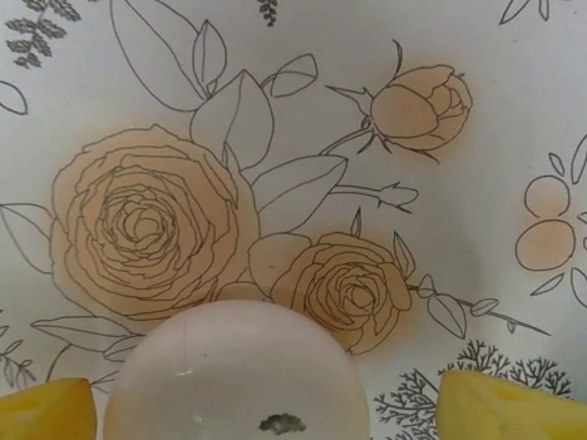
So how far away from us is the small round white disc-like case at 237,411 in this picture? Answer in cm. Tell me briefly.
About 8.1 cm from the camera.

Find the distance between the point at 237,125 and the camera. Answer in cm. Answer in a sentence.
The depth is 9.2 cm.

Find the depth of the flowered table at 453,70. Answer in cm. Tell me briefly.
About 9.4 cm from the camera.

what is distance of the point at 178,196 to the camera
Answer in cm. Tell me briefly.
About 9.3 cm from the camera.

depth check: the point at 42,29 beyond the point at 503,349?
No

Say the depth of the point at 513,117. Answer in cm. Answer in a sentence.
That's 9.7 cm.

